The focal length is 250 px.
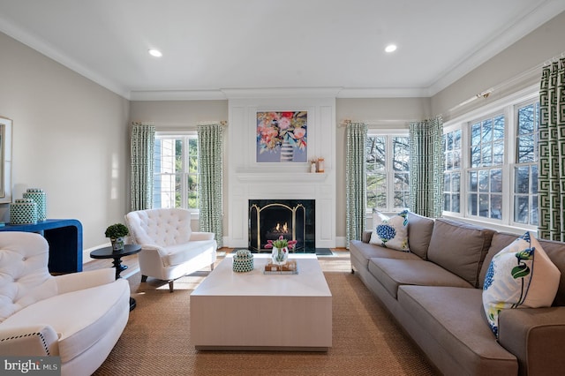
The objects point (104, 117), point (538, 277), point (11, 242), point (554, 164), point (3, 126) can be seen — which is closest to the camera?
point (538, 277)

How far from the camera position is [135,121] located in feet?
16.0

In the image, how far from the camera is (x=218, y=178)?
4750 millimetres

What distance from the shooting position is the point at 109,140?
4.44 meters

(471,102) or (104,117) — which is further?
(104,117)

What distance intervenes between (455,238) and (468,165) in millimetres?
2233

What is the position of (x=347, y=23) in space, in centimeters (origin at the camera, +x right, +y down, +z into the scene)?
(72, -183, 279)

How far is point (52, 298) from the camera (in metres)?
1.73

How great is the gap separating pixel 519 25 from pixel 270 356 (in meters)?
4.15

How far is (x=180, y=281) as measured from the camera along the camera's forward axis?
3.20 meters

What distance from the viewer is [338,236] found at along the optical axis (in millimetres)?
4816

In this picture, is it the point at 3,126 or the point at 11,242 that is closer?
the point at 11,242

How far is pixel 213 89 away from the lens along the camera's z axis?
4688 mm

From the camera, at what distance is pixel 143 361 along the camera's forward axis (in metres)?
1.74

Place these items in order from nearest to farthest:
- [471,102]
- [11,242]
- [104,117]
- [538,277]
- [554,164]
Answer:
[538,277], [11,242], [554,164], [471,102], [104,117]

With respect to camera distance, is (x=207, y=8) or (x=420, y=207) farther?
(x=420, y=207)

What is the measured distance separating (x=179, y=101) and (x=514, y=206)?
5.50 m

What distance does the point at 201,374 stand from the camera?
1611mm

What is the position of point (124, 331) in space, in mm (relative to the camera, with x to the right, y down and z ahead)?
(-1336, 1209, 2117)

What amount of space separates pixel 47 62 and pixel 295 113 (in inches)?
143

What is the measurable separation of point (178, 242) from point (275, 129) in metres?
2.58

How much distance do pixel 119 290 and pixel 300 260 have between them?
1655 mm

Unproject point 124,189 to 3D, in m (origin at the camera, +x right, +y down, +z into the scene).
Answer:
(-3.03, 0.03, 4.82)
